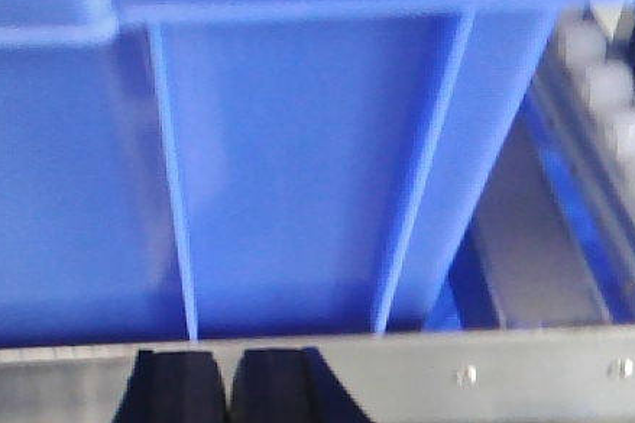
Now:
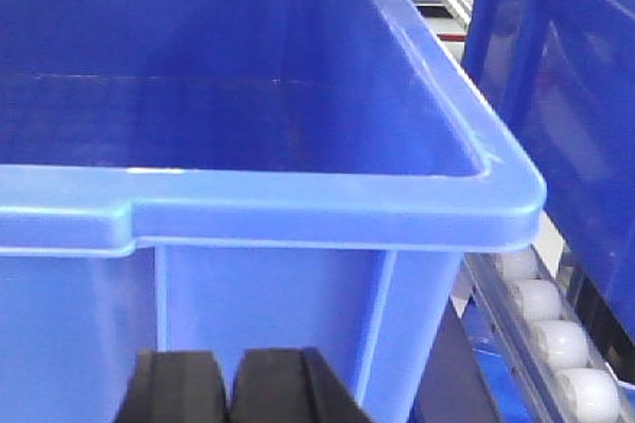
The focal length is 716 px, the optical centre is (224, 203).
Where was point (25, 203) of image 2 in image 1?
out of view
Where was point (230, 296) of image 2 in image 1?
[252, 88]
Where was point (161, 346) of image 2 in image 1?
[169, 157]
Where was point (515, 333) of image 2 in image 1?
[579, 126]
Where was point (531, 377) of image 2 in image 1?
[595, 174]
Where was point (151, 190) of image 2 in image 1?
out of view
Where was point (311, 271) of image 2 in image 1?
[357, 49]
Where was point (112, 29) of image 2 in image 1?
out of view
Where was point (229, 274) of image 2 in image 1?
[248, 59]
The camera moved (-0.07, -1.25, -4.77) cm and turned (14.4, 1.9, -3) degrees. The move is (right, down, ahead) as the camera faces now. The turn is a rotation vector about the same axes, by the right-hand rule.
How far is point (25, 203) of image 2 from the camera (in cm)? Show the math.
Same point in image 1: out of view, so can't triangulate
Depth ≈ 19.0 cm
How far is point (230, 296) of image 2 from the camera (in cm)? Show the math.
Same point in image 1: (252, 88)
Lens distortion: small
Without the rotation = (252, 88) rotated by (-14.4, -1.9, 3) degrees = (229, 270)
Disparity in y = 270 - 296 = -26 px
Pixels from centre = 270 - 203 = 67 px
Depth = (focal length × move down - pixels from centre × move ahead) / disparity = (716 × (-1.25) - 67 × (-4.77)) / (-26) = (-895 - (-319.59)) / (-26) = -575.41 / (-26) = 22.1 cm
